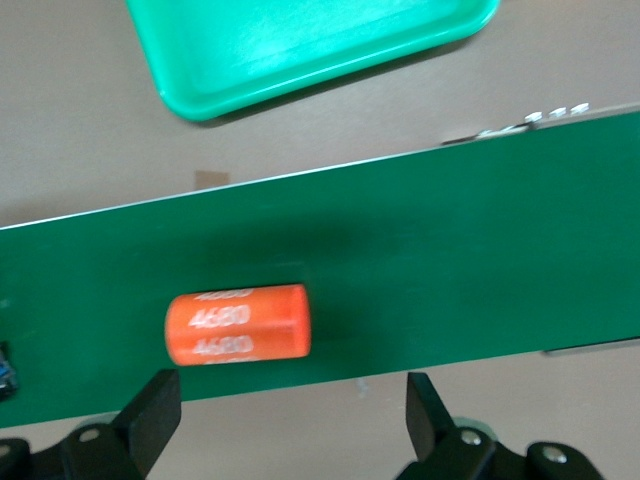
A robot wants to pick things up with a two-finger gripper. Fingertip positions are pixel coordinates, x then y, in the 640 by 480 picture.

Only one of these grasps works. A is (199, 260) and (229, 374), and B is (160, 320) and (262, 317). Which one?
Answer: A

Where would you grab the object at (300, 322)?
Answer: [[229, 263], [249, 366]]

